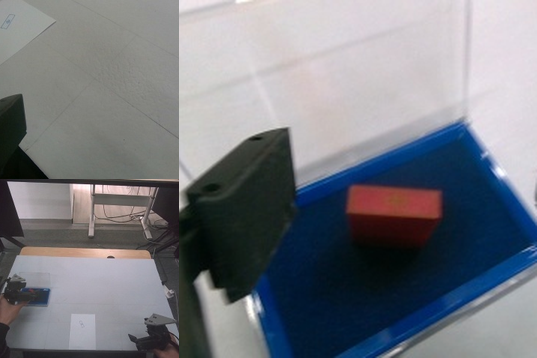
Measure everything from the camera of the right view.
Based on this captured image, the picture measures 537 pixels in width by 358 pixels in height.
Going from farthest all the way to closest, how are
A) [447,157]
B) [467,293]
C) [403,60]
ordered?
[403,60], [447,157], [467,293]

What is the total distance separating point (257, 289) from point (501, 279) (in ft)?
0.351

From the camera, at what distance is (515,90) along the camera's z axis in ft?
0.671

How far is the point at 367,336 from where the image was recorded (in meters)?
0.132

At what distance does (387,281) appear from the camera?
14.1cm

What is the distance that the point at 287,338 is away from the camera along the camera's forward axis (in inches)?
5.26

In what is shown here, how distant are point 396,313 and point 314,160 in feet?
0.310

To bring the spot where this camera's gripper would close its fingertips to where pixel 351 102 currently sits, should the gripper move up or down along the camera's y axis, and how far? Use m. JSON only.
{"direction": "up", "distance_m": 0.043}

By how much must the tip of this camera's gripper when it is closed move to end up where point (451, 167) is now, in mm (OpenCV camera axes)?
(31, -1, 58)

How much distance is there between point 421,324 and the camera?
0.132m

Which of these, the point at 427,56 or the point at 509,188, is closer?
the point at 509,188

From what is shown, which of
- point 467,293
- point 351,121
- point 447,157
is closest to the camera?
point 467,293

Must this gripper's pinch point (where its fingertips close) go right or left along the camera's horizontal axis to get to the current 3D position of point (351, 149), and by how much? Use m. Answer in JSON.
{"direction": "left", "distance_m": 0.021}

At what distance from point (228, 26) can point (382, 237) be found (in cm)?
19.2

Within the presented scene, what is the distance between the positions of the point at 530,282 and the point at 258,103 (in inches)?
7.21

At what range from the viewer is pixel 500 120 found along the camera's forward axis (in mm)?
194

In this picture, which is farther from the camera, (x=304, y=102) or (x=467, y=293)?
(x=304, y=102)

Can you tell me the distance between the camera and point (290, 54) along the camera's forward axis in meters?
0.223

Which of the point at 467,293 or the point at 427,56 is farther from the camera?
the point at 427,56

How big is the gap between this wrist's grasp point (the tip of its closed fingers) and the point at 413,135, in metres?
0.090

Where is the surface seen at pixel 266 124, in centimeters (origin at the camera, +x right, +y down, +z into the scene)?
(-5.4, -3.2, 19.9)

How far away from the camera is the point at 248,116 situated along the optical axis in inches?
7.96

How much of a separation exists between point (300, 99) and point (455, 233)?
4.92 inches

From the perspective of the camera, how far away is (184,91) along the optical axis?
0.695ft

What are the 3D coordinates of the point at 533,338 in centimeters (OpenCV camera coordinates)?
(8.1, 7.3, 14.0)

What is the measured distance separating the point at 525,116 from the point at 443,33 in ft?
0.284

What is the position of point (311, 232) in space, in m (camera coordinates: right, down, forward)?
(-0.021, 0.024, 0.153)
